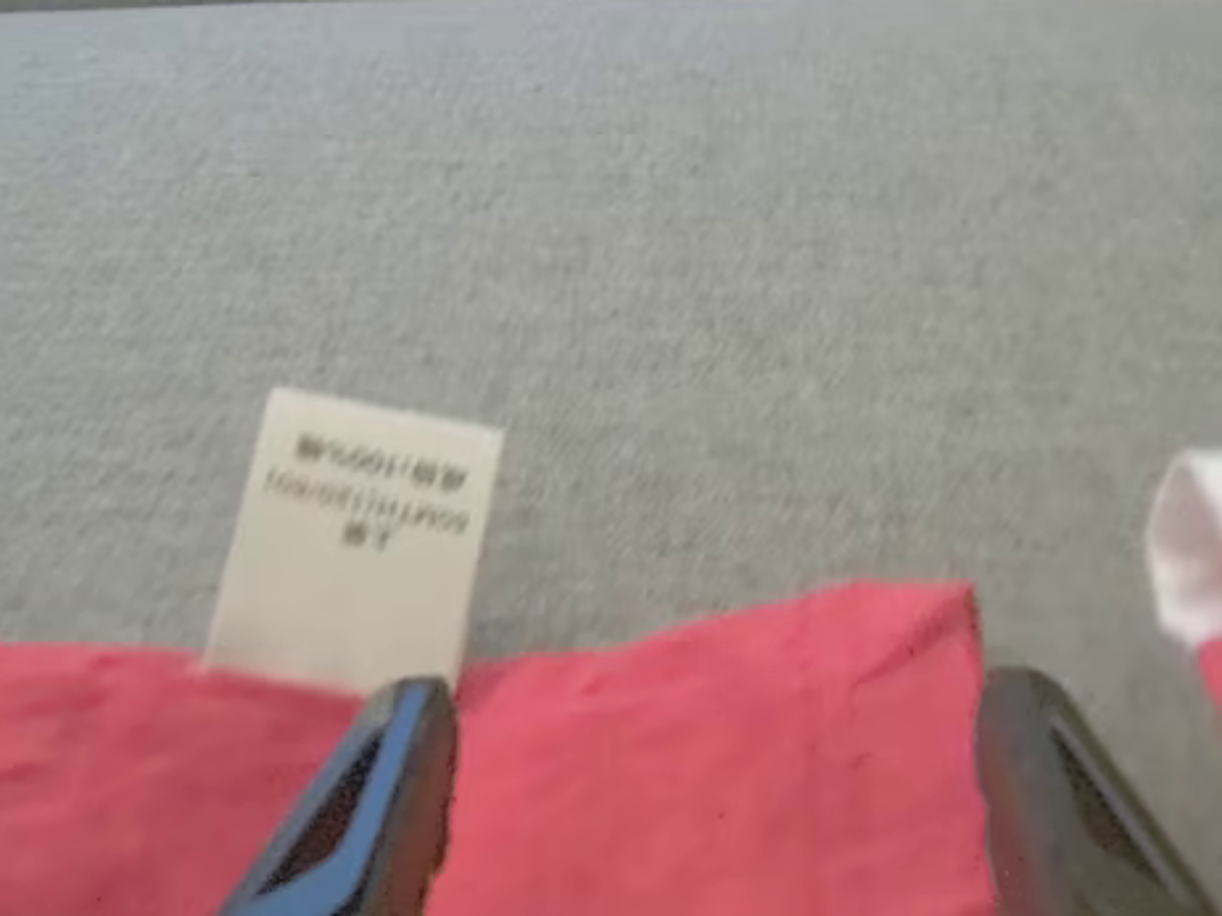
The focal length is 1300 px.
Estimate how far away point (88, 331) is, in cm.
19.4
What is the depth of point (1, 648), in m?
0.142
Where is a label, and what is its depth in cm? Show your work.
Position in the image: (365, 484)
Edge pixels: (328, 688), (382, 411)
Size in pixels = √((382 − 328)² + (688 − 411)²) = 282 px
Physical size ≈ 3.1 cm
Depth = focal length × physical size ÷ size in pixels = 1300 × 3.1 ÷ 282 = 14.3 cm
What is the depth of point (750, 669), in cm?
13.8
